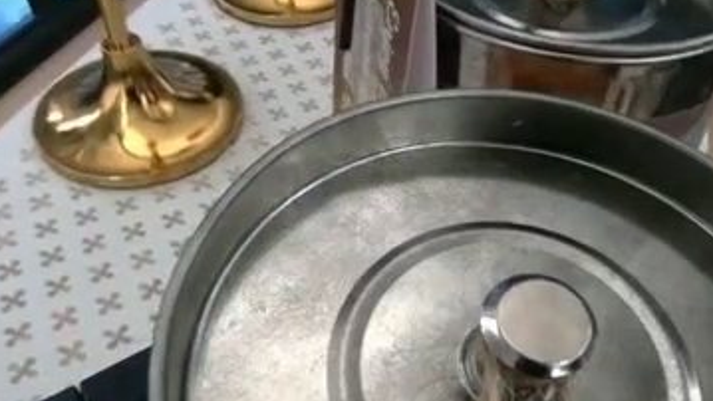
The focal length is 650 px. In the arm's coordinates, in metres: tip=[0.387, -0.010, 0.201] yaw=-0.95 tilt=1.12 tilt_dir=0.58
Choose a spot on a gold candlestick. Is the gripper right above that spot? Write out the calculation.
Gold candlestick: pixel (138, 118)
Going straight down, the gripper lands at: (466, 338)
Error right in the image ≈ -0.092 m
Error up in the image ≈ 0.102 m
Image right, in the arm's axes = (cos(yaw), sin(yaw)) = (cos(-0.95), sin(-0.95)) = (0.582, -0.813)
Image up, in the arm's axes = (-sin(yaw), cos(yaw)) = (0.813, 0.582)
Move = error right × image right + error up × image up = -0.092 × (0.582, -0.813) + 0.102 × (0.813, 0.582) = (0.029, 0.134) m
Goal = tip + move = (0.387, -0.010) + (0.029, 0.134) = (0.416, 0.124) m
Distance to move = √(0.029² + 0.134²) = 0.137 m
Lined up (within 0.02 m)? 0.137 ≥ 0.02, so no
